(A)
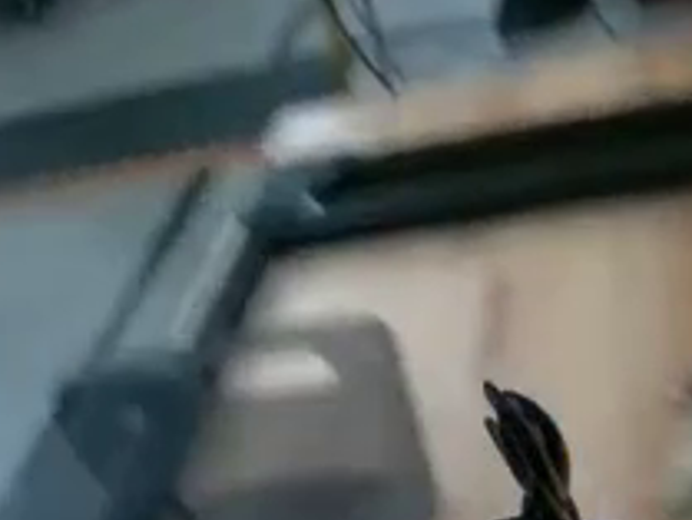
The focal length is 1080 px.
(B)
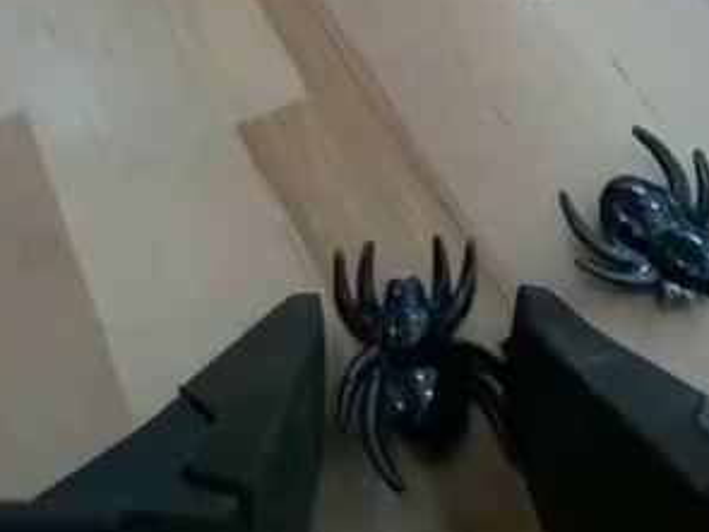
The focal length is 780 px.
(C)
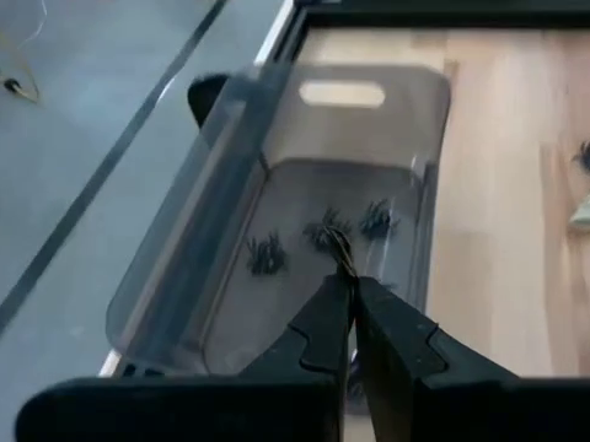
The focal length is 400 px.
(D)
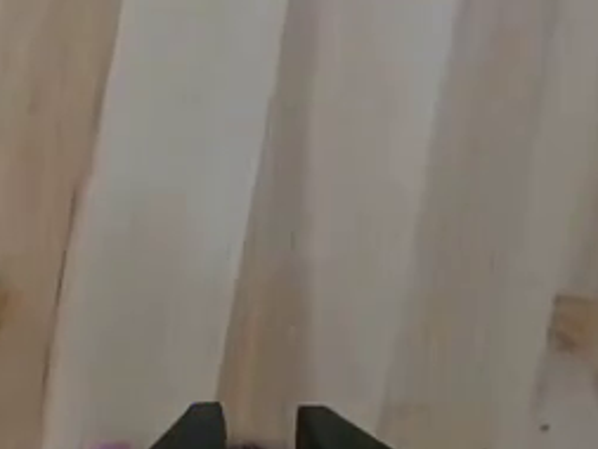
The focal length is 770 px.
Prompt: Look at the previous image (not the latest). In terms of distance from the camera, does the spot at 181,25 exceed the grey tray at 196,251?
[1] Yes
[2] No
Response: 1

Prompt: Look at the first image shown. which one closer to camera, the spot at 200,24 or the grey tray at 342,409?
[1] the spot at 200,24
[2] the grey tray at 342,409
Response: 2

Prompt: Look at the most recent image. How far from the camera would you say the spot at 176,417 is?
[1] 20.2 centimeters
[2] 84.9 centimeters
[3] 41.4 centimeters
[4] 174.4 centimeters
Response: 1

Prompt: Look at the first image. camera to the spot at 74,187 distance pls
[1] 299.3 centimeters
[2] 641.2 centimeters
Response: 1

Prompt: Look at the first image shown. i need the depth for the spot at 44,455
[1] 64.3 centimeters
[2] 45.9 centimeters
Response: 2

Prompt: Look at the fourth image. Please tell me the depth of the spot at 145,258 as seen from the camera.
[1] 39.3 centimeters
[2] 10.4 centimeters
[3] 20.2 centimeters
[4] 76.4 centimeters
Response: 3

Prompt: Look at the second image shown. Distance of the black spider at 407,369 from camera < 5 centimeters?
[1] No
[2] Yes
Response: 1

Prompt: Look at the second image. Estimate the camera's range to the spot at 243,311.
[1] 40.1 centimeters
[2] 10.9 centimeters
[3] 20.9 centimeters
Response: 2

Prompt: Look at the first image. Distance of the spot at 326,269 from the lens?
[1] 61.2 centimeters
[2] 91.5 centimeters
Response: 1

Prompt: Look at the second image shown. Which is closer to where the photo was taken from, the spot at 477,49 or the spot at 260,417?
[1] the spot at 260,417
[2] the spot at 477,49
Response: 1

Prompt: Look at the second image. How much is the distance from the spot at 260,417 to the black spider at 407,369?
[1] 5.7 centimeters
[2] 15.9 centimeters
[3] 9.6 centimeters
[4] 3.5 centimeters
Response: 4

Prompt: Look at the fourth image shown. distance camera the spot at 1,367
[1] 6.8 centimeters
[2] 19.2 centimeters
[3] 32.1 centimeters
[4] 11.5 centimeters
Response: 2

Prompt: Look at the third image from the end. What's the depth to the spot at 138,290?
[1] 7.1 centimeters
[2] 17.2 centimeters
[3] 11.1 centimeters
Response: 3

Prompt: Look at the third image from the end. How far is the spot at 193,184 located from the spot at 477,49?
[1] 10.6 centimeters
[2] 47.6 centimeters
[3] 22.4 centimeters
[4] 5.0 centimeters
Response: 4

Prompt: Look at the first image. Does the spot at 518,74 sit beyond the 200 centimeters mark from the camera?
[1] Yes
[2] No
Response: 2

